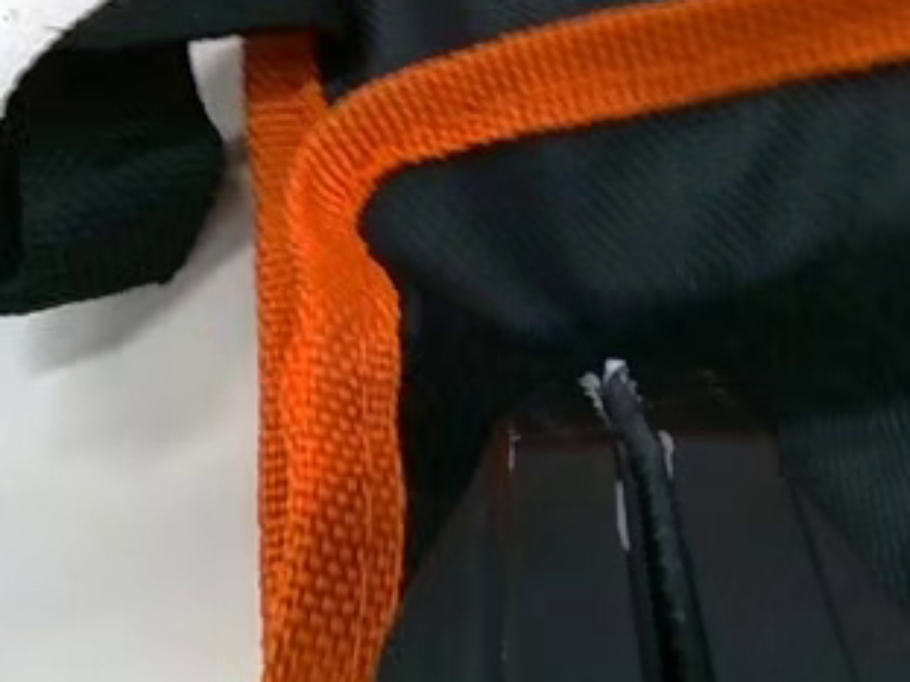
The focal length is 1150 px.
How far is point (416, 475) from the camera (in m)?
0.10
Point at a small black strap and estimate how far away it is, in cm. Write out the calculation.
Pixel: (103, 168)
Edges: (50, 48), (223, 163)
Size in the image = √((223 - 50)² + (163 - 48)²) = 208 px
Real size ≈ 2.1 cm
Depth = focal length · real size / size in the image = 1150 · 2.1 / 208 = 11.6 cm
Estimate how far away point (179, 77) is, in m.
0.12
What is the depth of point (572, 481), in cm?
7.6
